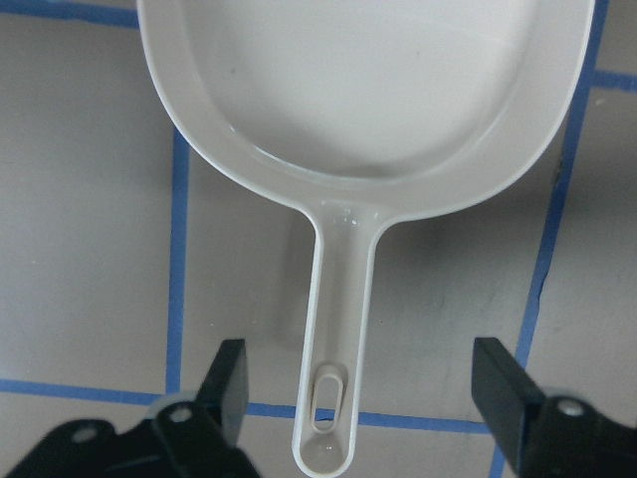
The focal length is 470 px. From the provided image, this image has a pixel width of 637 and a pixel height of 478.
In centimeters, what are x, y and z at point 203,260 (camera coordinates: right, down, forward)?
(-7.9, 1.4, 29.9)

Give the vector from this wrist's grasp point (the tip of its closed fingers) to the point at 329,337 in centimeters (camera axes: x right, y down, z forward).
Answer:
(-1.0, 1.2, 7.7)

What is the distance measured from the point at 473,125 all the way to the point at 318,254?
0.409ft

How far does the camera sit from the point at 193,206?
291mm

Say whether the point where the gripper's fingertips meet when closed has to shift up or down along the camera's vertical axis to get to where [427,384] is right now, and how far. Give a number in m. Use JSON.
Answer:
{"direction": "down", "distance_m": 0.064}

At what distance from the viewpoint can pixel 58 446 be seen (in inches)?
3.56

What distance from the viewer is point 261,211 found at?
0.963 feet

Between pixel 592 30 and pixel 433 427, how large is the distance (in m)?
0.278

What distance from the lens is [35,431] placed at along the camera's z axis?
0.322m

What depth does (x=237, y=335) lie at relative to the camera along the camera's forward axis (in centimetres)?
31.2

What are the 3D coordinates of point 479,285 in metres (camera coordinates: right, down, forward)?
(0.102, 0.032, 0.310)

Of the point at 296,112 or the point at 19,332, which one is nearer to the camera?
the point at 296,112

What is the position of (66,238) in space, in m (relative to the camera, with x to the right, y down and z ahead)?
(-0.164, 0.000, 0.293)

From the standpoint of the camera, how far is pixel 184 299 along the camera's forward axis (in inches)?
11.99

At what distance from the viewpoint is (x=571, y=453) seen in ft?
0.272

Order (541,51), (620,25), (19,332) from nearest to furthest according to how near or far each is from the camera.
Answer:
(541,51)
(620,25)
(19,332)

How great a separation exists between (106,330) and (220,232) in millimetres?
102

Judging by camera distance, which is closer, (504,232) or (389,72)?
(389,72)

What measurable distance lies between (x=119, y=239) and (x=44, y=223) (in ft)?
0.154

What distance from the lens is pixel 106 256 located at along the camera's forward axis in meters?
0.296

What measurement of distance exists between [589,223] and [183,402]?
28.7cm

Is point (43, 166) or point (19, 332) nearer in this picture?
point (43, 166)

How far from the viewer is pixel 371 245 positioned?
0.238 m

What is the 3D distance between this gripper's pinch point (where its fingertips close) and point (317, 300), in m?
0.076

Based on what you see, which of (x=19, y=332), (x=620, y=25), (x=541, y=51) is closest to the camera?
(x=541, y=51)

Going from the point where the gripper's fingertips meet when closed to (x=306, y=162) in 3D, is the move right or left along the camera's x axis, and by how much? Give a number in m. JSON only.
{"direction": "left", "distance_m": 0.024}

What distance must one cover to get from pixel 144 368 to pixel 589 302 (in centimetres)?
30.5
